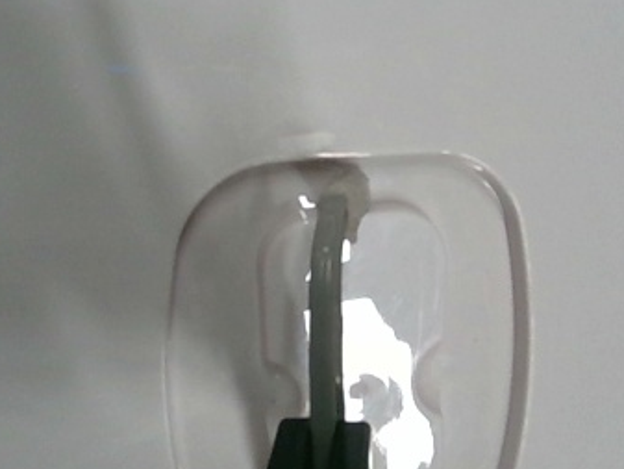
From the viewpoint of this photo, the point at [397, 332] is 22.0cm away.
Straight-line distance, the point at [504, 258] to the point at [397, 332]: 4.1cm.
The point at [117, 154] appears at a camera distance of 19.8cm.
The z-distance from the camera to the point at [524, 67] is 20.4cm.
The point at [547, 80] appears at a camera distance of 20.6cm.
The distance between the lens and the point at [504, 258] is 22.1cm.
